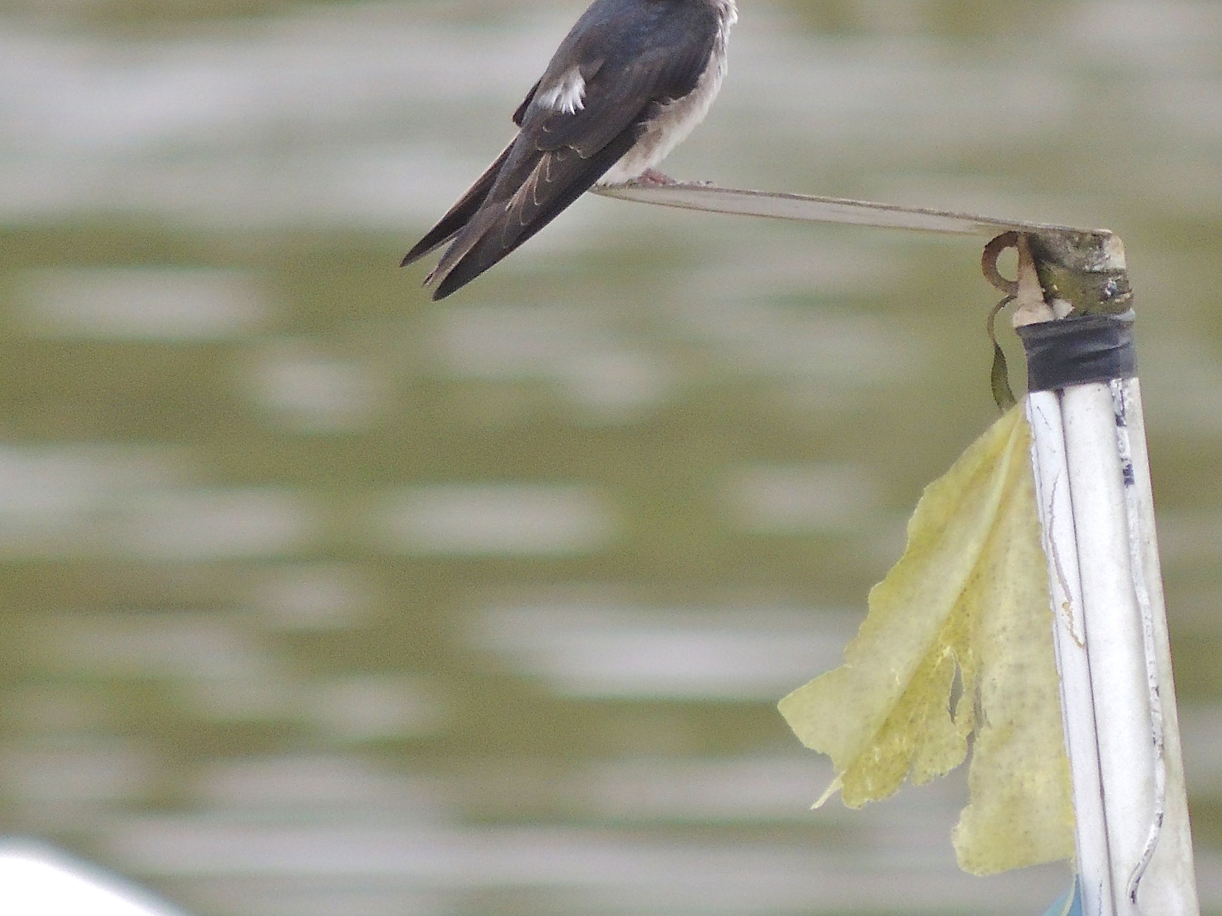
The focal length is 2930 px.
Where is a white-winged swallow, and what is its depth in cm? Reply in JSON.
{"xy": [603, 94], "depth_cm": 96.3}
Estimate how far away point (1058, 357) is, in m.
0.704
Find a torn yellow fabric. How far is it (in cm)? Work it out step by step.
Location: (972, 641)
Endpoints: (955, 858), (1003, 414)
Size in pixels = sqrt((1003 - 955)^2 + (858 - 414)^2) = 447 px
True size: about 11.6 cm
Distance = focal length * true size / size in pixels = 2930 * 11.6 / 447 = 76.0 cm
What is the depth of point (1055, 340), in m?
0.705
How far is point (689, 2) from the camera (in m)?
1.068
